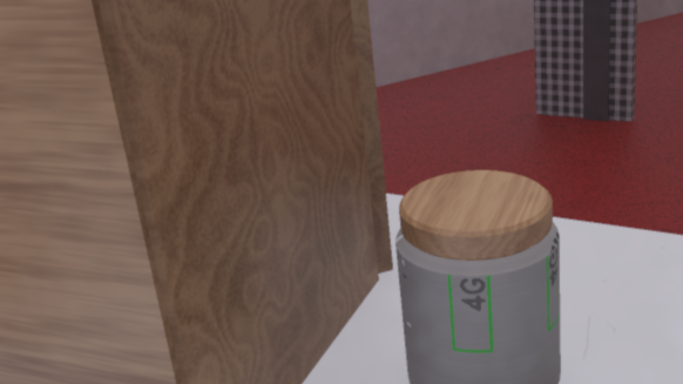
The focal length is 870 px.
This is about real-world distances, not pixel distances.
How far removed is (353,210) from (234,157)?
0.144m

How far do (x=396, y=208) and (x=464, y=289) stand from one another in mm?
274

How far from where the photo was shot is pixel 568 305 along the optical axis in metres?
0.518

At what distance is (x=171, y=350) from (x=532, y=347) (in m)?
0.169

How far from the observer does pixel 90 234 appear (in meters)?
0.355

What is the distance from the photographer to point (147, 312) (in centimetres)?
36.1

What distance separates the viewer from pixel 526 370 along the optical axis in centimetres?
41.7

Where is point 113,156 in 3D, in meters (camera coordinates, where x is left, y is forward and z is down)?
(0.087, 0.332, -0.013)

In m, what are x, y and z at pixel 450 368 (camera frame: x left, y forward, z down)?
(-0.052, 0.418, 0.085)

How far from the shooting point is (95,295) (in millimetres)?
369

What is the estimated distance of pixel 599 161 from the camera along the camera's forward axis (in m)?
2.687

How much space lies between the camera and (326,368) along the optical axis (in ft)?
1.599

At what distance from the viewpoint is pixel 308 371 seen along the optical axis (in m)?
0.482

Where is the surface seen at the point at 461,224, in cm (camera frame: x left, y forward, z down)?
(-5.5, 39.6, 1.5)

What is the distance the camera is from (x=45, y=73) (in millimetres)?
329
